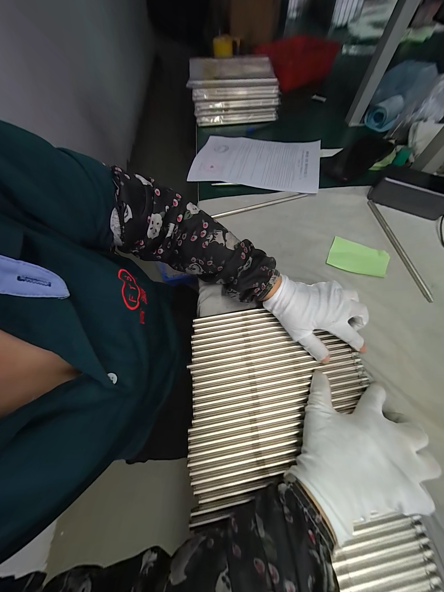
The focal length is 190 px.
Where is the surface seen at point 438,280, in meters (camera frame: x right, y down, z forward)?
(0.363, -0.027, 0.315)

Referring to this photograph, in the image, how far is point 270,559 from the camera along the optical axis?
0.13m

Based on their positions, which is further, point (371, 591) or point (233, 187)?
point (233, 187)

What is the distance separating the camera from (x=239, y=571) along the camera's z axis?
13.1 centimetres

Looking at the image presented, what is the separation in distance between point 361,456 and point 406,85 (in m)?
0.95

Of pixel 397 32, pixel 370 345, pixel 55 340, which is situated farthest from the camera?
pixel 397 32

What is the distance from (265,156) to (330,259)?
1.034 ft

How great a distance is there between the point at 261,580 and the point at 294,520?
3.9 cm

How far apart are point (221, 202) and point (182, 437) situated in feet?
1.57

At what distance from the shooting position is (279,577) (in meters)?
0.13

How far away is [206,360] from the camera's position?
0.844ft

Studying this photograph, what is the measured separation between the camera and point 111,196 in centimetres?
18.7

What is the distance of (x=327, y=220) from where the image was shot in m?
0.37

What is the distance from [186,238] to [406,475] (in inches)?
12.79

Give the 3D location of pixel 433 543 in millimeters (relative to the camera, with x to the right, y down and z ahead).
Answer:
(206, 241, 183)

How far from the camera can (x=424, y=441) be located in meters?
0.18

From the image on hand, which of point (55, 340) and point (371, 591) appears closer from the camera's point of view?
point (55, 340)

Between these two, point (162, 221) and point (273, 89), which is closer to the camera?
point (162, 221)

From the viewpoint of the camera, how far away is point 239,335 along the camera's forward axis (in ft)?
0.89

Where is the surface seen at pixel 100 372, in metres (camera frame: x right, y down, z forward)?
(-0.099, 0.062, 0.153)

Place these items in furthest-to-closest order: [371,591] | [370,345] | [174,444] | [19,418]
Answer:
[174,444], [370,345], [371,591], [19,418]

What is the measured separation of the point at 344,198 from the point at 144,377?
49.6 cm

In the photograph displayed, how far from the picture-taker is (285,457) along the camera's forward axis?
8.25 inches
